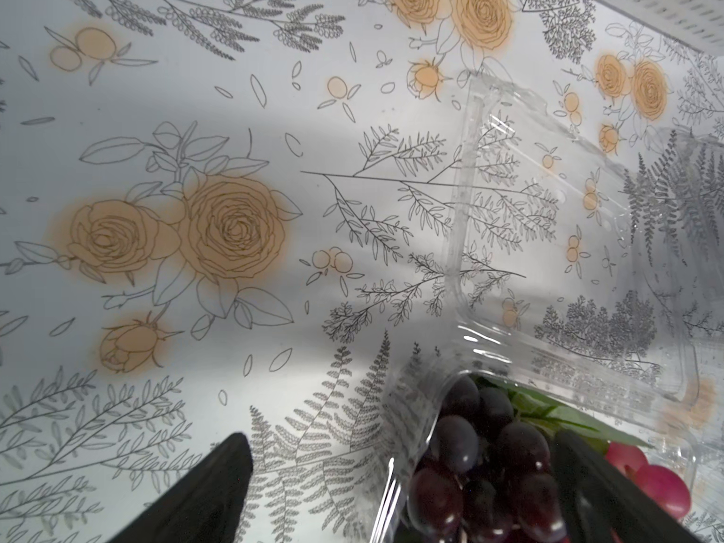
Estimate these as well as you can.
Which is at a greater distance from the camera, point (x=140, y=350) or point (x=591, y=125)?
point (x=591, y=125)
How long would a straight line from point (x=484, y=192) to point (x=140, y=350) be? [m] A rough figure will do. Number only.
0.18
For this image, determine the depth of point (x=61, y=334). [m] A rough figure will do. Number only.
0.13
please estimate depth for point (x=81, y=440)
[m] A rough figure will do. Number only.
0.13
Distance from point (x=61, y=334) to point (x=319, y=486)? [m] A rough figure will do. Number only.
0.12
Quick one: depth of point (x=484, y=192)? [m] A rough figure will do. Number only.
0.17
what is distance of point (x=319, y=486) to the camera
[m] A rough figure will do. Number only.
0.16
